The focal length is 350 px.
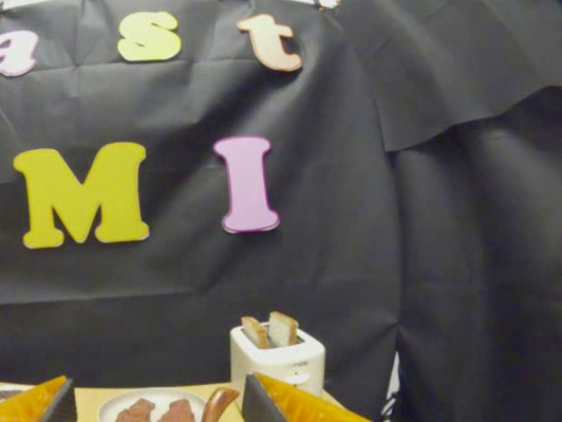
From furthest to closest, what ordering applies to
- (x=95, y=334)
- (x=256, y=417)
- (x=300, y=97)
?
(x=300, y=97) > (x=95, y=334) > (x=256, y=417)

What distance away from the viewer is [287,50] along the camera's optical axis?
109.2 centimetres

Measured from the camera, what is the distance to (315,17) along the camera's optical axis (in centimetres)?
118.5

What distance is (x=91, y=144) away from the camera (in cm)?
80.3

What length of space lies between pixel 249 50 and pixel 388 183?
654mm

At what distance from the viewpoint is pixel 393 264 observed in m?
1.027

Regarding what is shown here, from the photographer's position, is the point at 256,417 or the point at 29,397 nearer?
the point at 29,397

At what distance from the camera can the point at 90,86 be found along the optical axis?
0.818m

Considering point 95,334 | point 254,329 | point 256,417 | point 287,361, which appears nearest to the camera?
point 256,417

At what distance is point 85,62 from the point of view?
827 mm

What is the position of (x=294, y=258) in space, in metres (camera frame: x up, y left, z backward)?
(-0.151, -0.041, -0.976)

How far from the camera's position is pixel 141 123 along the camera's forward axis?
867 mm

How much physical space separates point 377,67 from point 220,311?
1038 mm

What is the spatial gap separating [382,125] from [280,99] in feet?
1.153

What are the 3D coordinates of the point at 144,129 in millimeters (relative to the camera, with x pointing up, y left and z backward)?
(265, 361, -867)

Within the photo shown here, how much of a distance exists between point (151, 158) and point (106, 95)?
0.840 feet

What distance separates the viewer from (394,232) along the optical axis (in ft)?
3.419

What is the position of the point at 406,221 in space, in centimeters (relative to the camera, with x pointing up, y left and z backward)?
(-2.4, -39.9, -101.3)

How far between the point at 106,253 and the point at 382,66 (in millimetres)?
1112

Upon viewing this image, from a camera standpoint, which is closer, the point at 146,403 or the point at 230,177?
the point at 146,403

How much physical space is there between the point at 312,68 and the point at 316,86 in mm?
82

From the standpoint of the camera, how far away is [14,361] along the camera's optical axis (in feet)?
2.007
